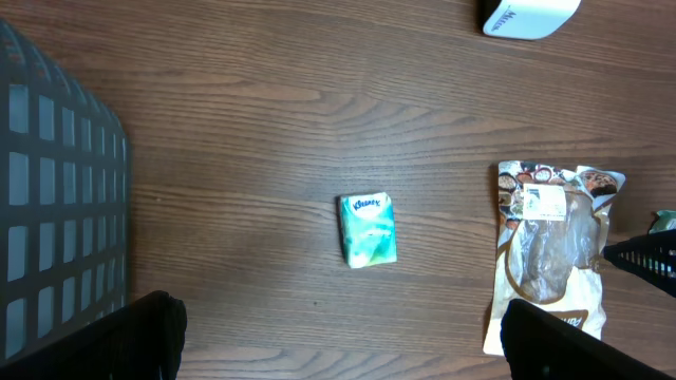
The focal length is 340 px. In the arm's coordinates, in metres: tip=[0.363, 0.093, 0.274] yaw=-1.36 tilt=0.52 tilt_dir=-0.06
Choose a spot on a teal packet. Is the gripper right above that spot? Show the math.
Teal packet: pixel (367, 210)
Spot straight below the gripper: (298, 233)
Error right in the picture ≈ 0.069 m
Error up in the picture ≈ 0.026 m
Picture right, in the arm's axes = (cos(yaw), sin(yaw)) = (cos(-1.36), sin(-1.36)) = (0.209, -0.978)
Picture up, in the arm's axes = (-sin(yaw), cos(yaw)) = (0.978, 0.209)
Move = error right × picture right + error up × picture up = 0.069 × (0.209, -0.978) + 0.026 × (0.978, 0.209) = (0.040, -0.062) m
New position = tip + move = (0.363, 0.093) + (0.040, -0.062) = (0.403, 0.031) m
Distance to move = √(0.040² + (-0.062)²) = 0.074 m
Lined up (within 0.02 m)? 0.074 ≥ 0.02, so no
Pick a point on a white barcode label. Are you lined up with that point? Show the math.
White barcode label: pixel (543, 195)
Spot straight below the gripper: (298, 233)
Error right in the picture ≈ 0.290 m
Error up in the picture ≈ 0.046 m
Picture right, in the arm's axes = (cos(yaw), sin(yaw)) = (cos(-1.36), sin(-1.36)) = (0.209, -0.978)
Picture up, in the arm's axes = (-sin(yaw), cos(yaw)) = (0.978, 0.209)
Move = error right × picture right + error up × picture up = 0.290 × (0.209, -0.978) + 0.046 × (0.978, 0.209) = (0.106, -0.274) m
New position = tip + move = (0.363, 0.093) + (0.106, -0.274) = (0.469, -0.181) m
Distance to move = √(0.106² + (-0.274)²) = 0.294 m
Lined up (within 0.02 m)? 0.294 ≥ 0.02, so no
